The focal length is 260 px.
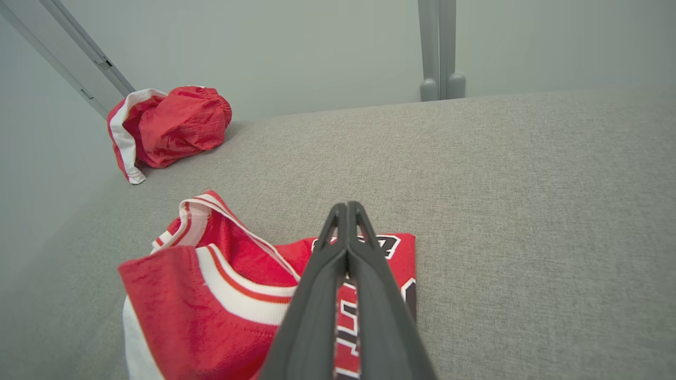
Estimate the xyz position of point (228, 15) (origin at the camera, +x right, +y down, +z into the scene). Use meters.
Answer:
(-0.257, -0.416, 0.607)

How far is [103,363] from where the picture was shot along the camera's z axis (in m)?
0.216

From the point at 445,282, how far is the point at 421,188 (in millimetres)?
90

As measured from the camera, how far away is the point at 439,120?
1.011ft

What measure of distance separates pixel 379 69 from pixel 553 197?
20.92 inches

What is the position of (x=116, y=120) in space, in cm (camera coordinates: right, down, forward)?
(-33.3, -10.5, 38.3)

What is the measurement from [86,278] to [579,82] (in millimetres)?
922

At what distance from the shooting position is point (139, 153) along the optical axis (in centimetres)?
41.7

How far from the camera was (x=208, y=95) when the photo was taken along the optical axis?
1.412ft

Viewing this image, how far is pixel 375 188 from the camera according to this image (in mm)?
255

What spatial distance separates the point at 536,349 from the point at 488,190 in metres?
0.119

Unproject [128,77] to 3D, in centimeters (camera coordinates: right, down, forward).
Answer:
(-68.9, -37.1, 83.4)

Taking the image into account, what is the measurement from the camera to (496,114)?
28.7cm

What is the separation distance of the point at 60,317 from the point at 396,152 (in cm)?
41.2

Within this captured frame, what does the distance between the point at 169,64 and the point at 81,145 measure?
348 millimetres

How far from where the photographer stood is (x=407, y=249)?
7.57 inches

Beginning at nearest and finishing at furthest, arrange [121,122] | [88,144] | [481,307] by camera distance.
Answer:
[481,307] → [121,122] → [88,144]

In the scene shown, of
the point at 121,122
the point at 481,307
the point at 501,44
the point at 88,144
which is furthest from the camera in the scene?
the point at 88,144

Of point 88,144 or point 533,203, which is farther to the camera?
point 88,144

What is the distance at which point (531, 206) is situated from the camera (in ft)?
0.648

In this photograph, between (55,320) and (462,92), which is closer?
(55,320)

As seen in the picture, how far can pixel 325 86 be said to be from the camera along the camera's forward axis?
69.8 centimetres
